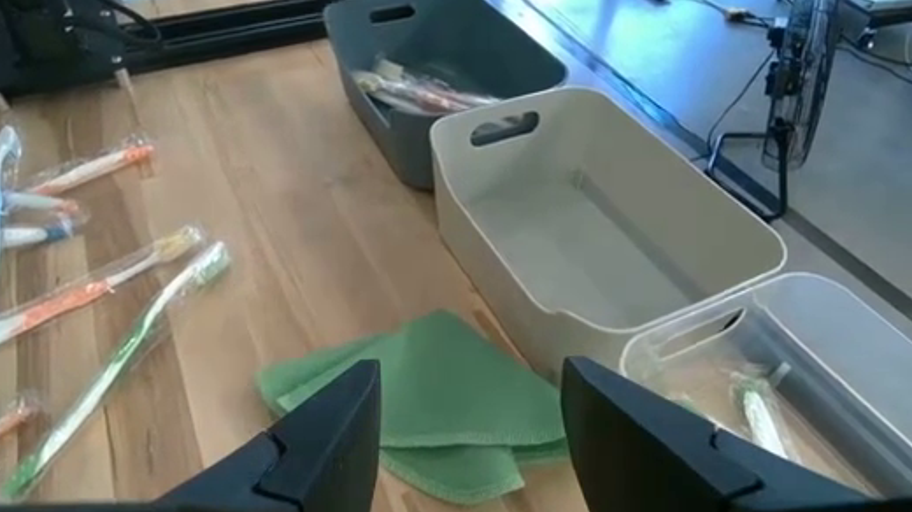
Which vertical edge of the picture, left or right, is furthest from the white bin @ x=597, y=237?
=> left
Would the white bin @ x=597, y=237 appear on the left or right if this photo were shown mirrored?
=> left
